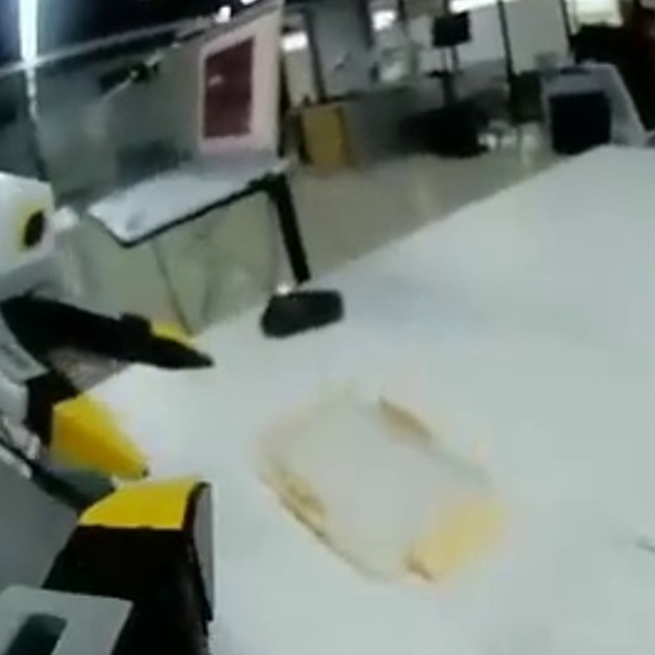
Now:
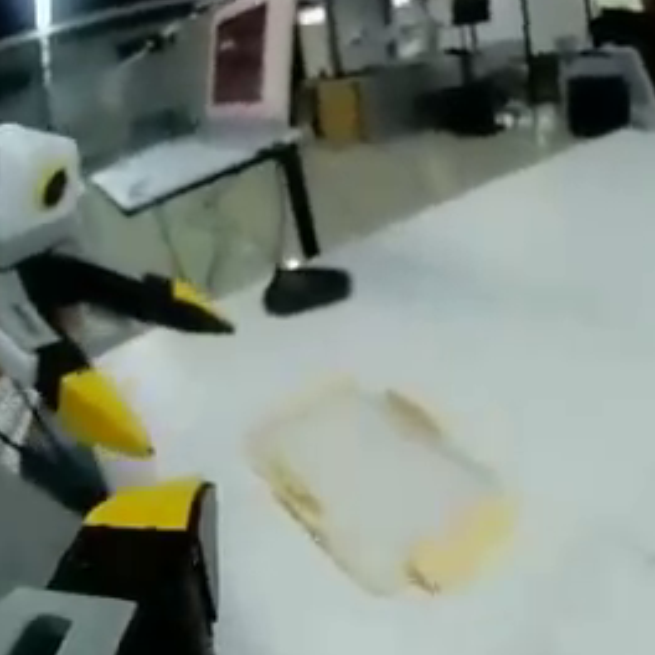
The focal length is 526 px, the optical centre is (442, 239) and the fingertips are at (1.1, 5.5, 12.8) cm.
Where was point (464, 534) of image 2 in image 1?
[457, 528]
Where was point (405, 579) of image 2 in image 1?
[405, 569]
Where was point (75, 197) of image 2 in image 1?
[57, 237]
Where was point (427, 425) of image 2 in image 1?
[419, 430]
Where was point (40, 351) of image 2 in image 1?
[30, 382]
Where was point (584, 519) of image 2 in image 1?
[573, 512]
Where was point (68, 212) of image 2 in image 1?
[46, 253]
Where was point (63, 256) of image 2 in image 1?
[43, 299]
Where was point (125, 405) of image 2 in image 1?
[119, 430]
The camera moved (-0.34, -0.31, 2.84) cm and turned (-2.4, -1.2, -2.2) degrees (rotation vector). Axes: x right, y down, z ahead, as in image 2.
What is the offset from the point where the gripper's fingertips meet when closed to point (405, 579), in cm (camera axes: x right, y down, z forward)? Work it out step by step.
Match in image 1: (405, 569)
Lens distortion: large, but it has little effect on this depth
With the camera's turn undone = (405, 569) rotated by (2.4, 1.2, 2.2) degrees = (405, 537)
Disparity in y = 537 - 579 = -42 px
Pixels from centre = 537 - 239 = 298 px
Depth = (focal length * move down - pixels from centre * move ahead) / disparity = (526 * (-0.31) - 298 * 2.84) / (-42) = (-163.06 - 846.32) / (-42) = -1009.38 / (-42) = 24.0 cm
Right of the camera ~ -2.0 cm
Down from the camera ~ 18.3 cm
Offset = (right, down, depth) - fingertips = (-2.0, 18.3, 24.0) - (1.1, 5.5, 12.8) = (-3.1, 12.8, 11.2) cm
Between the fingers? no
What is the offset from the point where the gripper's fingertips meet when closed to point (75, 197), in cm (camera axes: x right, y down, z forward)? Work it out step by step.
Match in image 1: (57, 237)
Lens distortion: too large to triangulate
Depth by eye ~ 24.4 cm
Right of the camera ~ -20.8 cm
Down from the camera ~ -2.4 cm
Offset = (right, down, depth) - fingertips = (-20.8, -2.4, 24.4) - (1.1, 5.5, 12.8) = (-21.9, -7.9, 11.6) cm
Between the fingers? no
